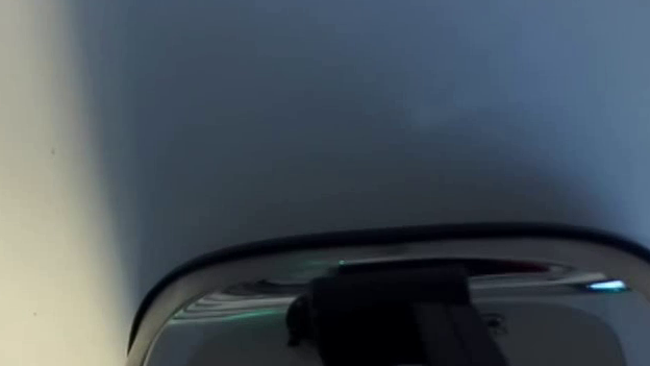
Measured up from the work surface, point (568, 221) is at 0.0cm.
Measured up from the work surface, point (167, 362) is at 6.0cm.
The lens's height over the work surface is 21.8cm.
